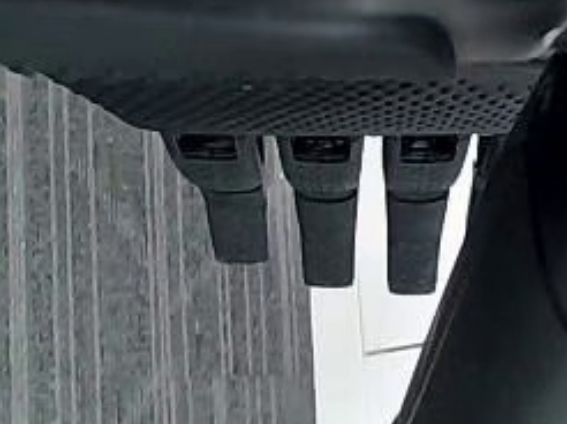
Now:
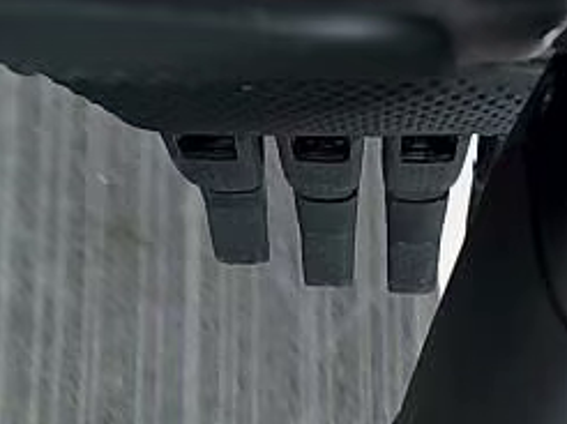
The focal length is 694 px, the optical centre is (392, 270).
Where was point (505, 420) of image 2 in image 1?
on the gripper
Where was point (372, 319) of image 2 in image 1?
[230, 267]
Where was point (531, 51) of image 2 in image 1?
on the gripper
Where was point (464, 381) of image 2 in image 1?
on the gripper
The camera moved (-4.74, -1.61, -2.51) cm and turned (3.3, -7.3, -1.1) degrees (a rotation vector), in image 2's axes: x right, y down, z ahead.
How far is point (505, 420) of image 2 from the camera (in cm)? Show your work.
In image 1: it moves with the camera, so can't triangulate
Depth ≈ 6.2 cm
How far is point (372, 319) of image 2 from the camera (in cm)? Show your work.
In image 1: (230, 267)
Lens distortion: small
Corrected for the turn = (230, 267) rotated by (-3.3, 7.3, 1.1) degrees = (321, 304)
Disparity in x = 321 - 372 = -51 px
Pixels from centre = 321 - 392 = -71 px
Depth = (focal length · move right - pixels from centre · move ahead) / disparity = (694 · (-4.74) - (-71) · (-2.51)) / (-51) = (-3289.56 - 178.21) / (-51) = -3467.77 / (-51) = 68.0 cm
